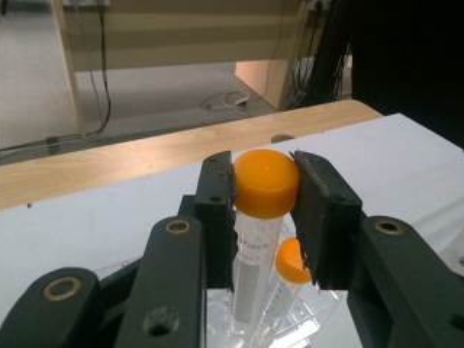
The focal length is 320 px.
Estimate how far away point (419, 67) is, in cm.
111.5
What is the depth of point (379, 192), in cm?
39.3
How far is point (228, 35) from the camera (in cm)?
154.2
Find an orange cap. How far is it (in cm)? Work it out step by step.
Pixel: (293, 271)
Opposite edges: (283, 242), (297, 283)
Span in pixels = √((297 − 283)² + (283 − 242)²) = 43 px
Actual span ≈ 2.0 cm
Distance from the camera = focal length × actual span / span in pixels = 320 × 2.0 / 43 = 14.9 cm
